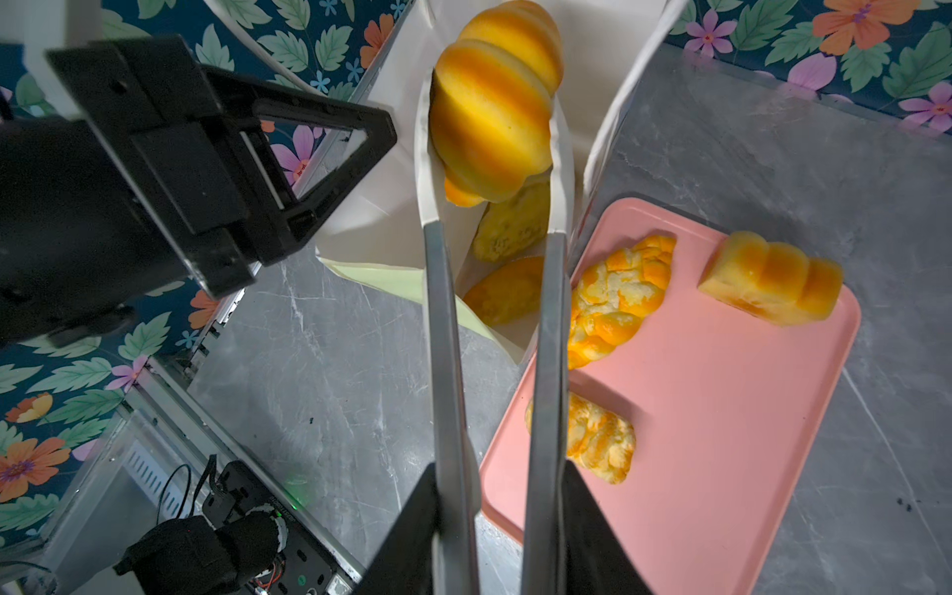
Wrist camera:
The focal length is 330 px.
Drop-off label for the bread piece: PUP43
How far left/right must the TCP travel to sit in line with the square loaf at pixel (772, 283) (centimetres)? Something like 24.6 centimeters to the right.
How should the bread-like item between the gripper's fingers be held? Gently, without squeezing hard.
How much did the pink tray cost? Can't tell from the photo.
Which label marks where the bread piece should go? The bread piece should go to PUP43.
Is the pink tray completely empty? No, there are bread-like pieces on it.
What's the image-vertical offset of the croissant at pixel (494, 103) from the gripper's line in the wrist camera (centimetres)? It's 8.9 centimeters up.
